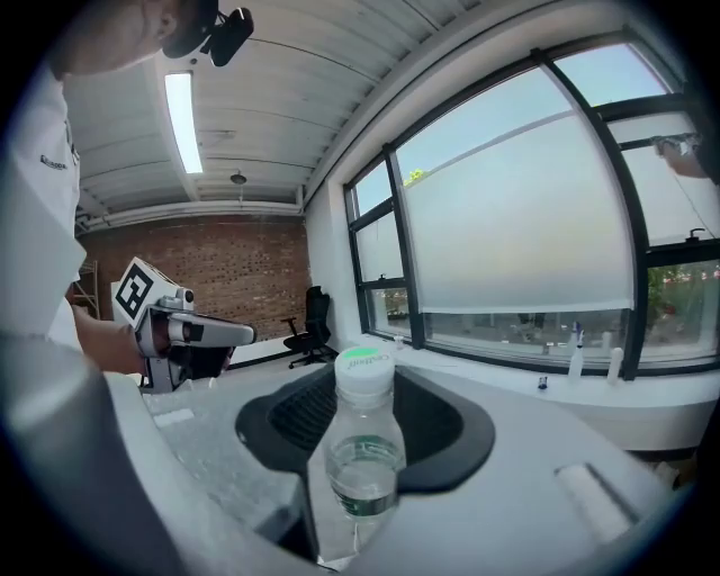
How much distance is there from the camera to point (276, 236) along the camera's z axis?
8.669 feet

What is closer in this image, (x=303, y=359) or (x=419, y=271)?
(x=419, y=271)

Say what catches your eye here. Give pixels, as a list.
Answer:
- clear plastic bottle (363, 444)

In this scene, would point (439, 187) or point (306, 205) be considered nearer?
point (439, 187)

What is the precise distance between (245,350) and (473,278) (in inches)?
120.40

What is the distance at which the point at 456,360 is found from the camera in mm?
1110

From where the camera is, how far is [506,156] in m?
0.75

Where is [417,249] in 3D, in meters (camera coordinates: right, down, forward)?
(0.455, -0.297, 1.465)

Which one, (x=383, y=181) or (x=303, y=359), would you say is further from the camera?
(x=303, y=359)

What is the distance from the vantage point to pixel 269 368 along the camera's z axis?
2127mm

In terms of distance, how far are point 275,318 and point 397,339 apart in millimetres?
2040

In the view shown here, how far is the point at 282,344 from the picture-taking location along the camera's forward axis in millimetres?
2560

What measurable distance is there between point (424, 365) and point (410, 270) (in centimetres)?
78.9

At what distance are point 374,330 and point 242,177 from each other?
2374 mm

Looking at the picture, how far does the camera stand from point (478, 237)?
102.1cm

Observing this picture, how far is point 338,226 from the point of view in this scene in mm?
2129

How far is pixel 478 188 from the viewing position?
37.72 inches

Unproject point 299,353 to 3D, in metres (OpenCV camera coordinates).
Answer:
(-1.101, 1.174, 2.587)
